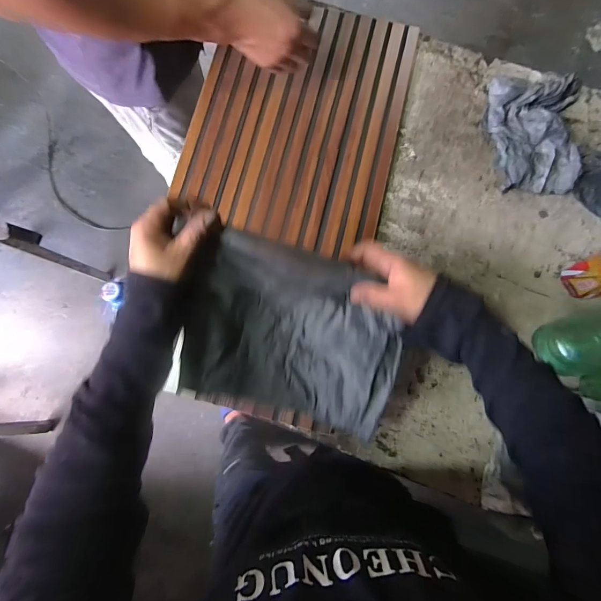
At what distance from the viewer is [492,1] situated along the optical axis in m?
1.546

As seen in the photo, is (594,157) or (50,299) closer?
(594,157)

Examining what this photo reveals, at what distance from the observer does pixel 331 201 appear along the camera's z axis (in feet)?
1.887

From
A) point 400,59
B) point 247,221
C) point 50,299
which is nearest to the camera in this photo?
point 247,221

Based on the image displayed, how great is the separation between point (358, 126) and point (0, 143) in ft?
5.703

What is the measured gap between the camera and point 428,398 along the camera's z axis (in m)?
0.547

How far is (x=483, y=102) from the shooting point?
62.3 centimetres

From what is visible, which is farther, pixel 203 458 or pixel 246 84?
pixel 203 458

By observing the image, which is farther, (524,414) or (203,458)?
(203,458)

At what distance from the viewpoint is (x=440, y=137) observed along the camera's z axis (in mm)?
613

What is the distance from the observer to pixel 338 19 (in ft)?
2.087

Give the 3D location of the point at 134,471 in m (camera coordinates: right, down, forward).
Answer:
(-0.156, 0.160, 0.303)

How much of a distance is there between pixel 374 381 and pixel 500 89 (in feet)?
1.943

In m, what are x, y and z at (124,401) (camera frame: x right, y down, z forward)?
(-0.157, 0.090, 0.287)

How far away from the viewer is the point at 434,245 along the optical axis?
1.922 ft

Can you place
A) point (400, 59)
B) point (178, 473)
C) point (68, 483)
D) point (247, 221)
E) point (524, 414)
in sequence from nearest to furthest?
point (68, 483) < point (524, 414) < point (247, 221) < point (400, 59) < point (178, 473)

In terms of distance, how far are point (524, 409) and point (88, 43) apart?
0.779m

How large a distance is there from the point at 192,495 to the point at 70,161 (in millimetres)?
1504

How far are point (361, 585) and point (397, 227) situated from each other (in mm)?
498

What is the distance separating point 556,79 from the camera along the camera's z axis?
0.602 metres

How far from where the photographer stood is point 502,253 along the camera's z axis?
1.914 feet

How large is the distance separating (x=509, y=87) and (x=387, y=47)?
0.233m

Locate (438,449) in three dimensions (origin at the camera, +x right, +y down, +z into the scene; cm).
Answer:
(22.2, 24.0, 54.0)
